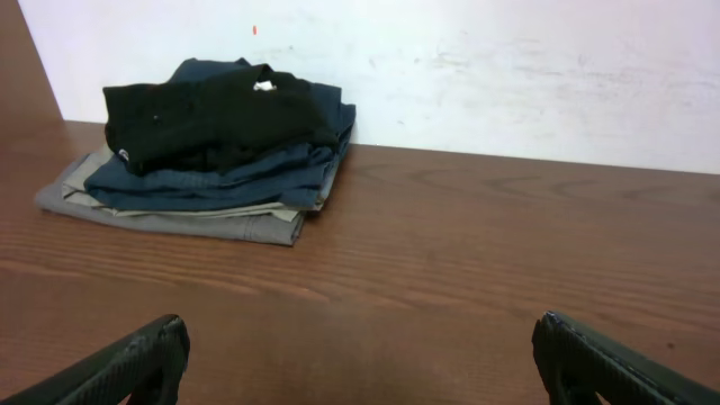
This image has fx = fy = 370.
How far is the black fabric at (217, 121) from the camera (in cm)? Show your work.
True span ≈ 21.9 cm
Endpoints: (106, 138), (316, 107)
Span in the image = √((316 − 106)² + (138 − 107)²) = 212 px
Depth = focal length × true span / span in the image = 370 × 21.9 / 212 = 38.2 cm
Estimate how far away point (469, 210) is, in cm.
45.5
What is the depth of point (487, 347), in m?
0.29
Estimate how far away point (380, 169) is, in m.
0.53
